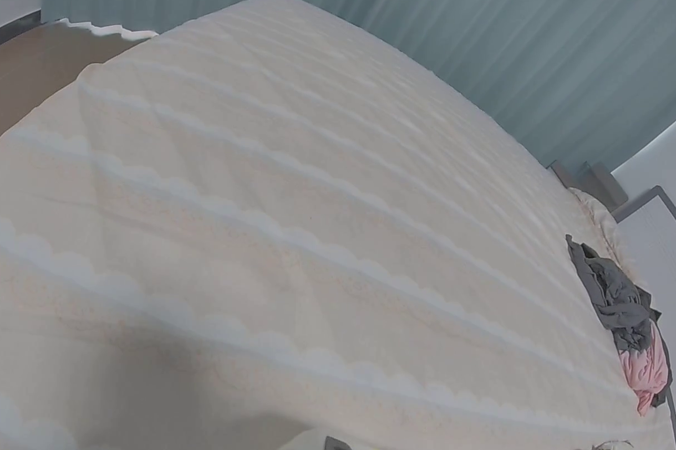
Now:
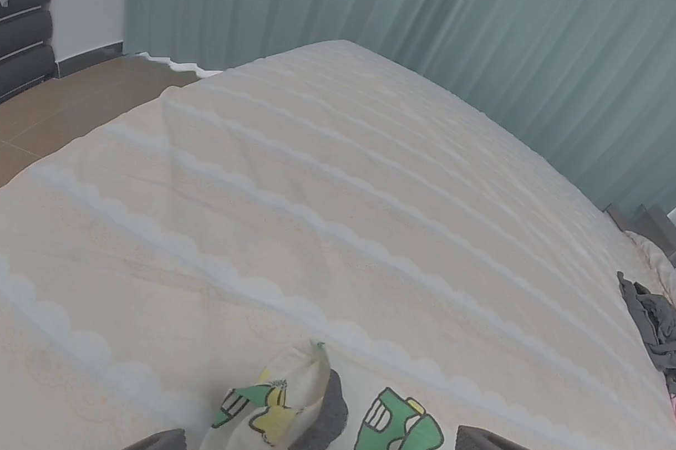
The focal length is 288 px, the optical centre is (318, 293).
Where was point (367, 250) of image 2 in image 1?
[332, 257]
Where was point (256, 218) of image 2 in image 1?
[204, 235]
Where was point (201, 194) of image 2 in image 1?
[135, 213]
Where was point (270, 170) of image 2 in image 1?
[213, 168]
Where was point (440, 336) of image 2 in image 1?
[412, 343]
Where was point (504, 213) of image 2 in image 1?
[462, 188]
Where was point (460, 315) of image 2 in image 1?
[429, 316]
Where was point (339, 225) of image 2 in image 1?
[298, 230]
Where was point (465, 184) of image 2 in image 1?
[422, 158]
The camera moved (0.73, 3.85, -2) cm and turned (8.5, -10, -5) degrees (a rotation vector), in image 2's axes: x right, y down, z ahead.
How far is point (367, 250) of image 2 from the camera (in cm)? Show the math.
In image 1: (332, 257)
Lens distortion: small
Without the rotation = (332, 257) rotated by (-8.5, 10, 5) degrees = (384, 303)
Parallax in y = 303 - 250 = 53 px
Pixels from centre = 303 - 293 = 10 px
Depth = (focal length * move down - pixels from centre * move ahead) / parallax = (288 * 3.85 - 10 * (-2)) / 53 = (1108.8 - (-20)) / 53 = 1128.8 / 53 = 21.3 cm
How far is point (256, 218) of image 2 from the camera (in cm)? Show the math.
In image 1: (204, 235)
Lens distortion: small
Without the rotation = (204, 235) rotated by (-8.5, 10, 5) degrees = (264, 273)
Parallax in y = 273 - 218 = 55 px
Pixels from centre = 273 - 293 = -20 px
Depth = (focal length * move down - pixels from centre * move ahead) / parallax = (288 * 3.85 - (-20) * (-2)) / 55 = (1108.8 - 40) / 55 = 1068.8 / 55 = 19.4 cm
